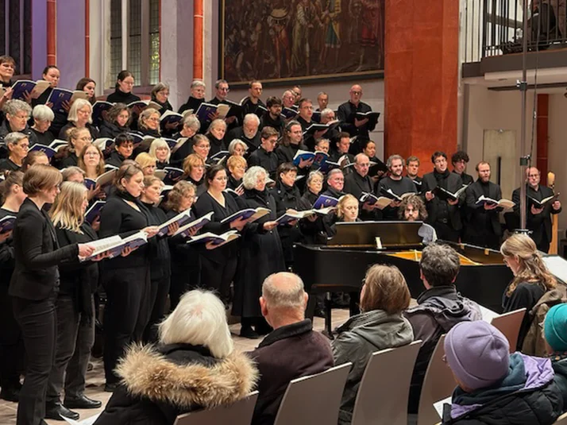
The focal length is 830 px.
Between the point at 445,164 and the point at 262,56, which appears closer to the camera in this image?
the point at 445,164

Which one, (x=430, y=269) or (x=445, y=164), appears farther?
(x=445, y=164)

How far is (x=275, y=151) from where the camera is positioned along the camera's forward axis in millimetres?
9172

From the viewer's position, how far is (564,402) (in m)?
2.87

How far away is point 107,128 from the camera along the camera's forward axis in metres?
7.93

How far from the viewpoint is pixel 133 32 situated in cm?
1588

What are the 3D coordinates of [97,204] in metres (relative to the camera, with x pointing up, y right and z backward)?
(0.05, -1.26, -5.66)

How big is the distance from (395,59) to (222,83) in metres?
2.68

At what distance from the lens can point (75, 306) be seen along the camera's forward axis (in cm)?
482

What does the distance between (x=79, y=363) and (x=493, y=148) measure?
863 cm

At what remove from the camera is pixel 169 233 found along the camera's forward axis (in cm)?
565

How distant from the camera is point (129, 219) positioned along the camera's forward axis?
17.7 feet

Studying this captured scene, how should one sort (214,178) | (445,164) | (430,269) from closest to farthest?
(430,269) → (214,178) → (445,164)

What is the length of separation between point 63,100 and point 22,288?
152 inches

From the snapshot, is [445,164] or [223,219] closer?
[223,219]

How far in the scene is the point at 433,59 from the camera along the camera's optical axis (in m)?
11.3

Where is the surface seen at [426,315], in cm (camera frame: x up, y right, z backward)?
(-50, 68, -401)

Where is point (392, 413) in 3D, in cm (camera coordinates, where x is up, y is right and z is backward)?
(-89, 48, -369)

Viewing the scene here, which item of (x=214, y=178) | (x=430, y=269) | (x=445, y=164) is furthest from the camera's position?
(x=445, y=164)

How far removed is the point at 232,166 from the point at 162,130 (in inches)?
64.4

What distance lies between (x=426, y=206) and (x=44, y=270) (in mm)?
5863

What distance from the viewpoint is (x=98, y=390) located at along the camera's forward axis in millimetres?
5641

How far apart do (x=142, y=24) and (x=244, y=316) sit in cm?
974
